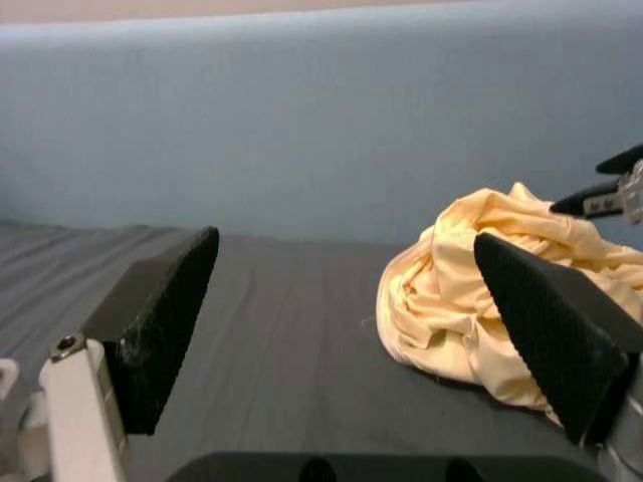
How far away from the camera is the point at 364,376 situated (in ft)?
1.267

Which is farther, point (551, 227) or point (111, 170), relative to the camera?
point (111, 170)

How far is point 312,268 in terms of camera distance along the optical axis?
0.583m

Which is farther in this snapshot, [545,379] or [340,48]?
[340,48]

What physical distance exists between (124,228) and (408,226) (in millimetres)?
630

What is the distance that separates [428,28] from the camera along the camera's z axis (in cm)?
61.6

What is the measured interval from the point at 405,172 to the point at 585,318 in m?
0.624

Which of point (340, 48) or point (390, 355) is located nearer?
point (390, 355)

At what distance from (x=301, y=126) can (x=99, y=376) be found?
25.52 inches

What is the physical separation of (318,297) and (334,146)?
0.916ft

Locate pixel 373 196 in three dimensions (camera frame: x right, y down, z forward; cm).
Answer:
(11.7, -7.6, 69.9)

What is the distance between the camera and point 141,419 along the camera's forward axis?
0.079 meters

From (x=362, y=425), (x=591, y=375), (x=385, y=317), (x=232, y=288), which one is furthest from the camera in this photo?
(x=232, y=288)

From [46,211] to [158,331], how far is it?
97.8cm

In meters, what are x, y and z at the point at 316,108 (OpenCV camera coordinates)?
(-0.003, -0.208, 0.672)

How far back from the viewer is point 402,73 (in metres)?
0.636

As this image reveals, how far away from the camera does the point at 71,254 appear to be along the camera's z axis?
61.6 centimetres

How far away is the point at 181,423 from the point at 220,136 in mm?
488

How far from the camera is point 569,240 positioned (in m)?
0.364

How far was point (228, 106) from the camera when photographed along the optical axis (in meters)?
0.692

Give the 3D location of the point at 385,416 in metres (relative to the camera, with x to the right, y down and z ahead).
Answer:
(0.071, 0.137, 0.345)

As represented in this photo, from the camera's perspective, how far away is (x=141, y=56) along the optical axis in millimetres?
692

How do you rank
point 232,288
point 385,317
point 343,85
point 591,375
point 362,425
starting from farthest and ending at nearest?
point 343,85
point 232,288
point 385,317
point 362,425
point 591,375
